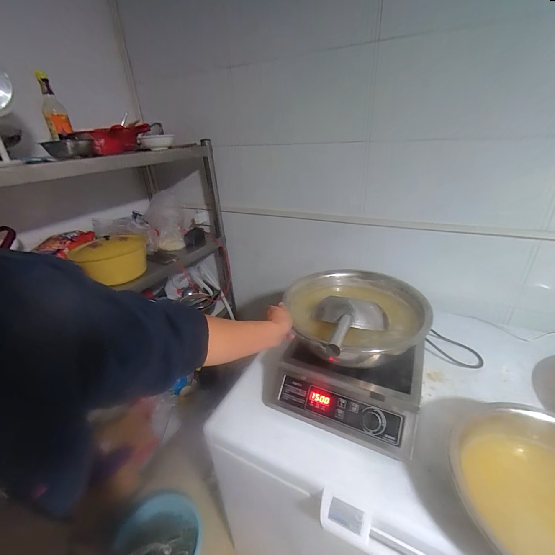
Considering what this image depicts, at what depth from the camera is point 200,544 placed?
3.745ft

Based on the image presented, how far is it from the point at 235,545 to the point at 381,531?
0.96 m

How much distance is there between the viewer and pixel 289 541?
1.19 meters

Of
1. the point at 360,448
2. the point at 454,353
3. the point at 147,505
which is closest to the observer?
the point at 360,448

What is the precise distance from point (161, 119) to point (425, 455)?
1.85 metres

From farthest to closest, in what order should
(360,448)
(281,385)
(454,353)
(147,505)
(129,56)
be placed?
(129,56) → (147,505) → (454,353) → (281,385) → (360,448)

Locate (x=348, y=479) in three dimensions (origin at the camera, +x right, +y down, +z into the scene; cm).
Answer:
(16.0, 45.1, 62.8)

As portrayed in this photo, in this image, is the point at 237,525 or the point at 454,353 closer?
the point at 454,353

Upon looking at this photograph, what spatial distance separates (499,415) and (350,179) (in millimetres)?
1018

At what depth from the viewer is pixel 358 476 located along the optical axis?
62.9 centimetres

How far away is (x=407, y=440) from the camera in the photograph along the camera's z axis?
2.030 feet

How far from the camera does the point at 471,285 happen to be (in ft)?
3.77

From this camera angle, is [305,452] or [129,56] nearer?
[305,452]

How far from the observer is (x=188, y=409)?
5.149 feet

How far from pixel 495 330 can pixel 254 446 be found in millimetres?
942

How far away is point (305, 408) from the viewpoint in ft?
2.36

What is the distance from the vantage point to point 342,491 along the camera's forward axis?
61.3 cm

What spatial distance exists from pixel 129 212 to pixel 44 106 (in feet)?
1.88

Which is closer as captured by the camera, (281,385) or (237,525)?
(281,385)

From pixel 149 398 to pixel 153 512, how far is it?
0.50 metres

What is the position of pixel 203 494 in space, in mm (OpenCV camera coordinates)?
(-351, 1032, 1332)

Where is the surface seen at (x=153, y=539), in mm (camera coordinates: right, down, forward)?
(-501, 1058, 1132)

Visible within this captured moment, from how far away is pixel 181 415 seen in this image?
1541 millimetres
